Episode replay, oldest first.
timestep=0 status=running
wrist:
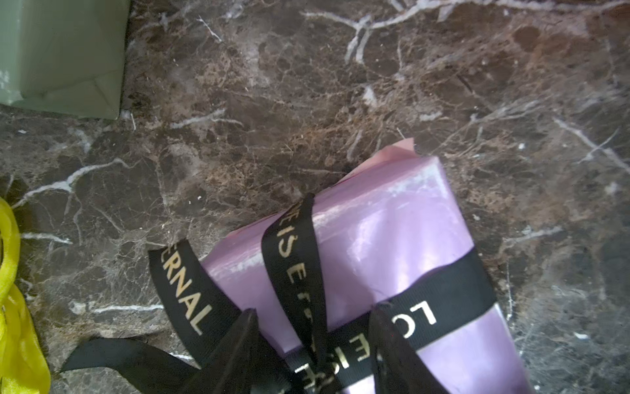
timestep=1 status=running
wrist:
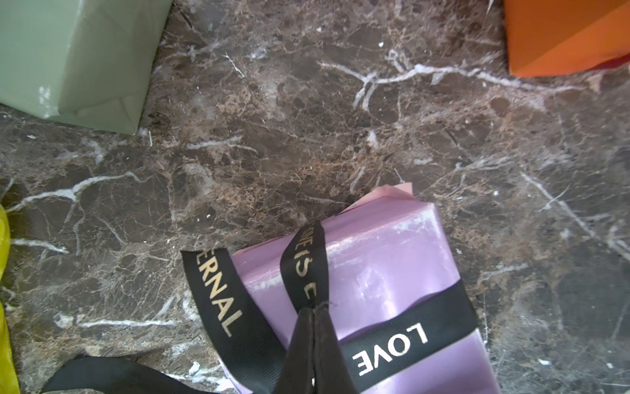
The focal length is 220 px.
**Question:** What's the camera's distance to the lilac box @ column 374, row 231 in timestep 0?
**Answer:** 9.4cm

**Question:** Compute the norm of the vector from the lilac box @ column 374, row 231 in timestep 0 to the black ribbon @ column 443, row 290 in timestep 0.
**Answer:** 3.7cm

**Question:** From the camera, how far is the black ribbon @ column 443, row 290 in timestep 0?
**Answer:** 9.4cm

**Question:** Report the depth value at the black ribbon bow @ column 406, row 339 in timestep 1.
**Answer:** 11.1cm

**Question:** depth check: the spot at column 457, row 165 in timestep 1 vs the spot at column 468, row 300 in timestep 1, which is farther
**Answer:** the spot at column 457, row 165 in timestep 1

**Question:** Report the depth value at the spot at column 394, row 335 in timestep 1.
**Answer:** 11.1cm

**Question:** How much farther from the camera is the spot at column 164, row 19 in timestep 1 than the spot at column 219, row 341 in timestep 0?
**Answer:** 9.2cm

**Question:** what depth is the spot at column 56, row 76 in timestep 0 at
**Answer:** 13.6cm

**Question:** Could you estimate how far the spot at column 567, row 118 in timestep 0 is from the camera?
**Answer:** 15.6cm

